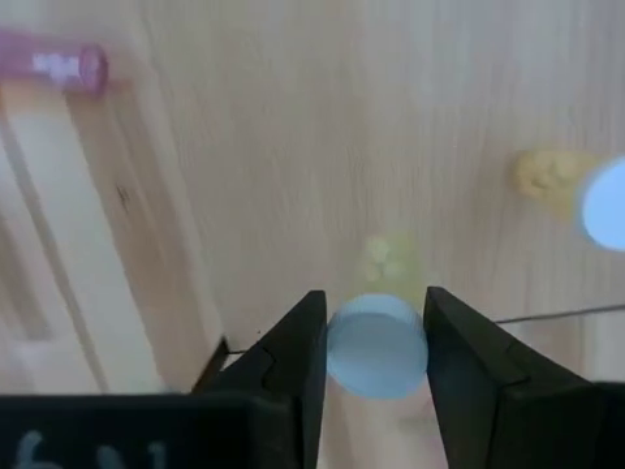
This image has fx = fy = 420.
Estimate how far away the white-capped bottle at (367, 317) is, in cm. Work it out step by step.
True size ≈ 1.9 cm
Endpoints: (333, 317), (419, 317)
Apparent size = 419 - 333 = 86 px
Depth = focal length × true size / apparent size = 420 × 1.9 / 86 = 9.3 cm
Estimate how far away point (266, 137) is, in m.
0.178
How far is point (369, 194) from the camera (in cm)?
18.2
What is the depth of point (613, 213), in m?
0.118
